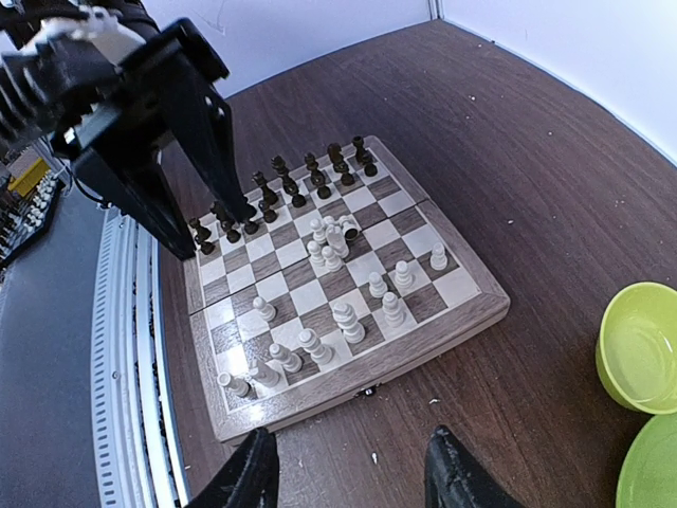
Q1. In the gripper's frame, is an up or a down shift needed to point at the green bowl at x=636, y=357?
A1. down

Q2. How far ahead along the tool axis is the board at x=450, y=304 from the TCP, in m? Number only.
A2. 0.195

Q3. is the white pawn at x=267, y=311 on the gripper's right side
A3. No

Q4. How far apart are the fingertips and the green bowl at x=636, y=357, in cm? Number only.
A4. 29.7

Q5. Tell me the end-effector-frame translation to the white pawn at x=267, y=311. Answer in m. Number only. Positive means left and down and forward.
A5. 0.076, 0.101, 0.223

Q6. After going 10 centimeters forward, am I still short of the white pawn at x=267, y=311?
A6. Yes

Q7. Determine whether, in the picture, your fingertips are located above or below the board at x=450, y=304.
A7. Below

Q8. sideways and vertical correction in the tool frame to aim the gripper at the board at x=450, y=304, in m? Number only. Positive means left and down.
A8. -0.090, 0.075

